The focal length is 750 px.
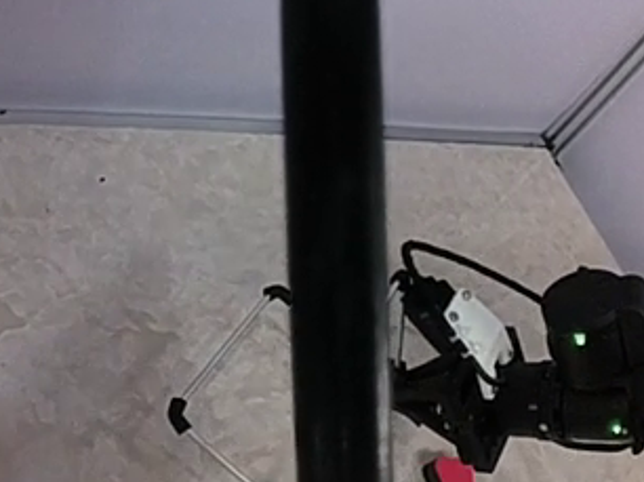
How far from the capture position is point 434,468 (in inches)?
23.54

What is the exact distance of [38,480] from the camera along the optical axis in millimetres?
458

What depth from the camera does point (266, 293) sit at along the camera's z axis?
60.1 centimetres

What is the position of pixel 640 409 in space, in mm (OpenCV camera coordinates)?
(207, 113, 449)

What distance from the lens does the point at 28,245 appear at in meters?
0.56

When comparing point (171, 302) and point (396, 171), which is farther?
point (396, 171)

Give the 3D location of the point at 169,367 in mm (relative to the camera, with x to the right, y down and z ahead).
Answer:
(-117, 98, 559)

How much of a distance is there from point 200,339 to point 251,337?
46 mm

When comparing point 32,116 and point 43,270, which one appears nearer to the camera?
point 43,270

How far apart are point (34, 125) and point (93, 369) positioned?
237 mm

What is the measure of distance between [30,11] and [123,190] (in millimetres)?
175

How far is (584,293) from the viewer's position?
45.9 cm

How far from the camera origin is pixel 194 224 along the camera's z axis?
65.4 cm

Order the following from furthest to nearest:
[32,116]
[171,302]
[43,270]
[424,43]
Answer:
[424,43], [32,116], [171,302], [43,270]

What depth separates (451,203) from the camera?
854mm

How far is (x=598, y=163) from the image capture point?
3.461 ft

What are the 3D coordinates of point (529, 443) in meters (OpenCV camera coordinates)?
(0.198, 0.197, 0.683)

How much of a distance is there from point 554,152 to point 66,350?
82.3 cm

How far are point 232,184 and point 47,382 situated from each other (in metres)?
0.28

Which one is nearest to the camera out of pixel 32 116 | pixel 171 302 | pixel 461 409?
pixel 461 409

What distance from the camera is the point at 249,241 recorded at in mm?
674

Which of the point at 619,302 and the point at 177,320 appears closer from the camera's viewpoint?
the point at 619,302

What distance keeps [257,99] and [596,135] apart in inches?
21.95
